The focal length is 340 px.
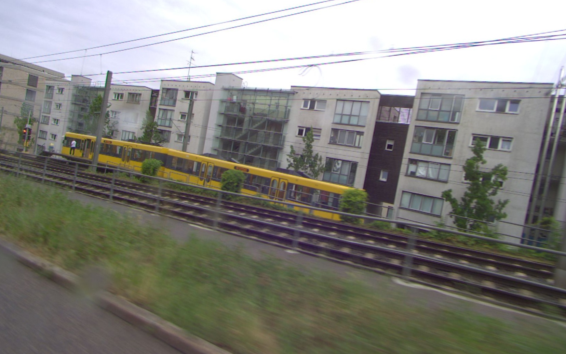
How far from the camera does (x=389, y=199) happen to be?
3022 centimetres

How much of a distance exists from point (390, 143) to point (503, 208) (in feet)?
34.8

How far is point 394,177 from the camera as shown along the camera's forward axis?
3009 cm

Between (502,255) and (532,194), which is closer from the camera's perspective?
(502,255)

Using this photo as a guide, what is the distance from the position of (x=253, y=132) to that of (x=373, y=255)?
101 feet

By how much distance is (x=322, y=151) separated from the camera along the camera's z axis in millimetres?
32860

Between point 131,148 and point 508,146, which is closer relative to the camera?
point 508,146

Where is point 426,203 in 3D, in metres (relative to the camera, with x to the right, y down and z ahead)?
(11.89, 2.10, 27.56)

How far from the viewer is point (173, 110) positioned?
1787 inches

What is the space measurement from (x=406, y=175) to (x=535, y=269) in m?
19.5

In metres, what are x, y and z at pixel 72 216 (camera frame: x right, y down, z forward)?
(-3.39, 0.61, 5.53)

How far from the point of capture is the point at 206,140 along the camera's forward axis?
40.5 m

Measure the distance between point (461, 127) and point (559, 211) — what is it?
8.56m

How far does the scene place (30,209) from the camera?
572 centimetres

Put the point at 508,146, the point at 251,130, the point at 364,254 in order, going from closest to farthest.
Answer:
the point at 364,254 < the point at 508,146 < the point at 251,130

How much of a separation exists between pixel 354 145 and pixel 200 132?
794 inches

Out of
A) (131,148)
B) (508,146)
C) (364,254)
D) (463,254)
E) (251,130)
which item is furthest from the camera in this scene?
(251,130)

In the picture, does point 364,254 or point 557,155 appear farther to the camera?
point 557,155

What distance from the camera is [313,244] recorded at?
9133 millimetres

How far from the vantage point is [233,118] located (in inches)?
1596

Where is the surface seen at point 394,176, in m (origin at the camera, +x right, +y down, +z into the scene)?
(10.06, -0.05, 30.08)

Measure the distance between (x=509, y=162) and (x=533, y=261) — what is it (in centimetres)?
1726

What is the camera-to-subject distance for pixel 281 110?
128 feet
